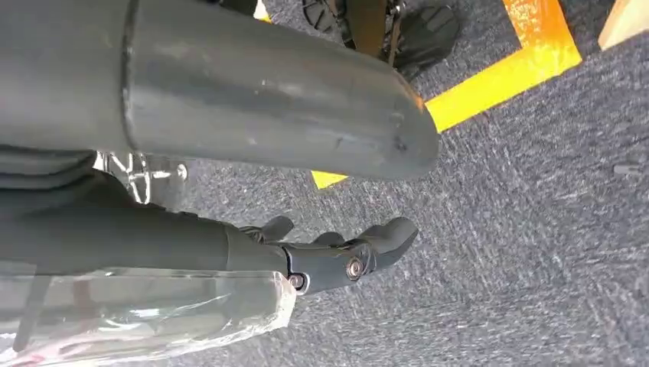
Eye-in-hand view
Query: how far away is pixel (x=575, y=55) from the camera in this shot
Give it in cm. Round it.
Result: approx. 47 cm
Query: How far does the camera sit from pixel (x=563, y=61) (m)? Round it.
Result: approx. 0.47 m
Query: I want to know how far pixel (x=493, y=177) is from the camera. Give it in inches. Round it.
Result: approx. 22 in
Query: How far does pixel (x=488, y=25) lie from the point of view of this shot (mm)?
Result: approx. 521 mm
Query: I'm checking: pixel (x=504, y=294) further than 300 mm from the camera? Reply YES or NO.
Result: YES
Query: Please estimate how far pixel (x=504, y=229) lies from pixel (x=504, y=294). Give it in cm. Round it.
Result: approx. 12 cm
